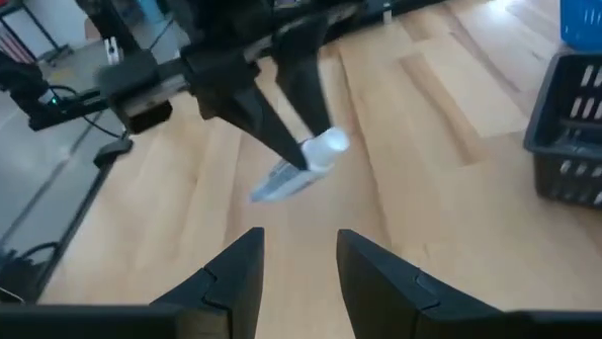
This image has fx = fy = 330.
Find the gripper displacement, left-right and up-down in the camera view, that aligns it with the blue bin at x=578, y=40. Answer in cm.
27.3cm right / 7.4cm up
In the image from the wrist camera, what shift lines the gripper up on the black bin at x=563, y=141? Answer in cm.
20.6cm right / 0.0cm up
How distant is the white toothpaste tube at x=288, y=180 from the gripper fingertips? Answer in cm.
10.1cm
